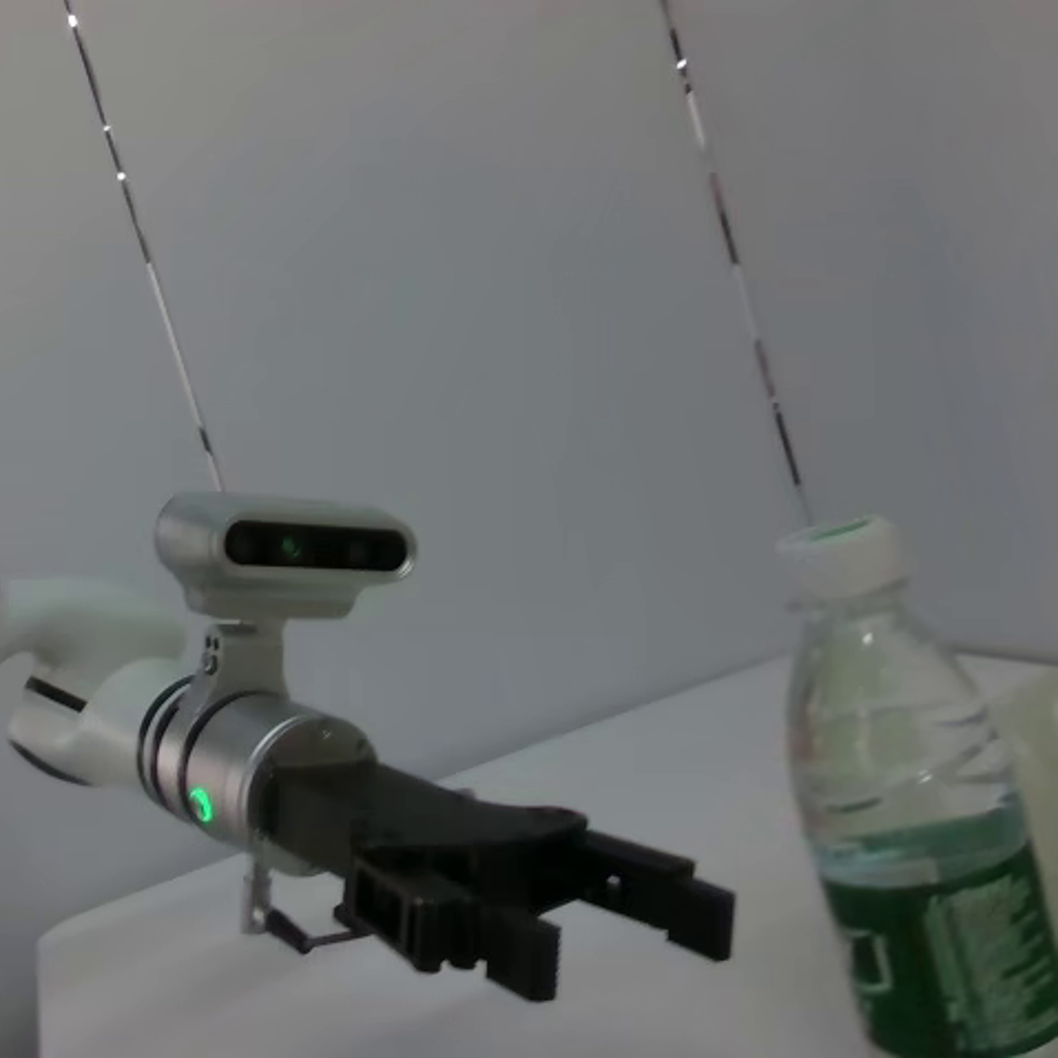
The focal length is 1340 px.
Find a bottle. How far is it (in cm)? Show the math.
Location: (904, 780)
Opposite edges: (807, 829), (1011, 769)
Size in pixels = √((1011 - 807)² + (829 - 769)²) = 213 px
Actual size ≈ 5.8 cm
Distance = focal length × actual size / size in pixels = 1340 × 5.8 / 213 = 36.5 cm
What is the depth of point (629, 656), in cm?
98.6
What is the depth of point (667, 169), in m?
0.969
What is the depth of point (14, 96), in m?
0.899
